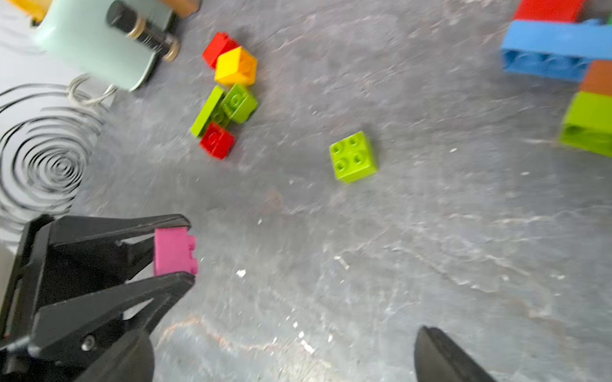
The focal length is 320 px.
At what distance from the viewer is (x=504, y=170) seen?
0.233 meters

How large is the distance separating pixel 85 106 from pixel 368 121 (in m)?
0.627

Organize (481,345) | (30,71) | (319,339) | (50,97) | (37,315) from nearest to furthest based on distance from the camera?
(37,315) < (481,345) < (319,339) < (30,71) < (50,97)

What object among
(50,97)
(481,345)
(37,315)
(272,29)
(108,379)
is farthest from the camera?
(50,97)

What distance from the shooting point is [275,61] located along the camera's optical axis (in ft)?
1.241

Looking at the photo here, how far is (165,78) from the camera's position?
510 mm

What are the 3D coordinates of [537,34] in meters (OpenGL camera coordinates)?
(0.147, 0.094, -0.207)

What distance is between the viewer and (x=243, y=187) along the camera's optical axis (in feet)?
1.202

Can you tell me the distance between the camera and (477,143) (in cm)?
24.5

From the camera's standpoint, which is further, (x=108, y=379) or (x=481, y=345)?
(x=481, y=345)

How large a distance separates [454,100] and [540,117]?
0.057 meters

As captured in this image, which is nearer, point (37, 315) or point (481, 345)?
point (37, 315)

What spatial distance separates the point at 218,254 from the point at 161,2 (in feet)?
1.299

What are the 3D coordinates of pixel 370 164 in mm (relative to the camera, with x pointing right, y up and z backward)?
(52, 22, -267)

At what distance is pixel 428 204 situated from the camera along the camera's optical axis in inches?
10.08

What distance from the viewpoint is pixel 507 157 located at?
234 mm

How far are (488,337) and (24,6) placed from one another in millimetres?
638

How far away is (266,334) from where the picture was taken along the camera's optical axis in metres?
0.311

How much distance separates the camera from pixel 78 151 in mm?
646

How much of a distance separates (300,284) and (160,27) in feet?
1.490

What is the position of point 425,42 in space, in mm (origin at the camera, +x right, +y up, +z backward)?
(104, 123, -280)

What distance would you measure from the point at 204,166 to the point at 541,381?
36.5 cm

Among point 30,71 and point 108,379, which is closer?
point 108,379
